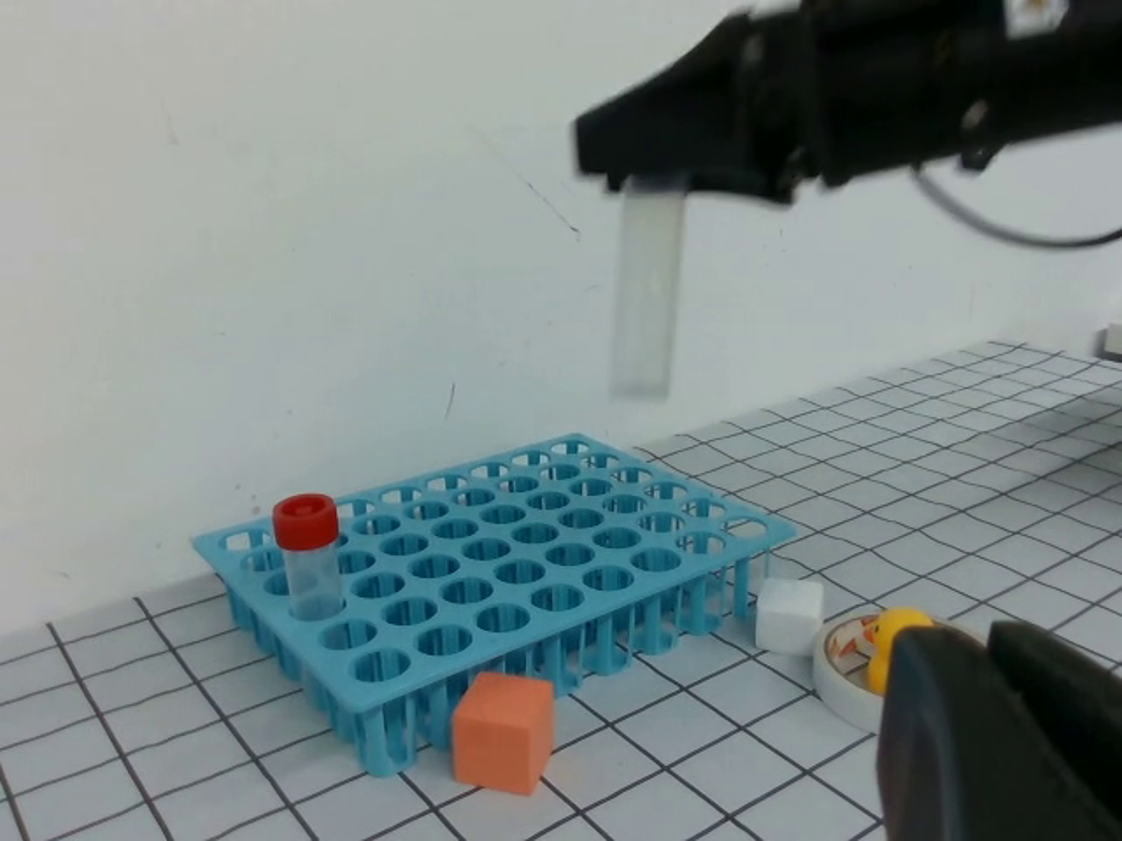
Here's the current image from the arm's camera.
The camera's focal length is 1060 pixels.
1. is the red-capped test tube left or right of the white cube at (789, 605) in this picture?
left
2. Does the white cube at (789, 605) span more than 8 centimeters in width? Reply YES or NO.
NO
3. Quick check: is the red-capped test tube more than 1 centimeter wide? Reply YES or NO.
YES
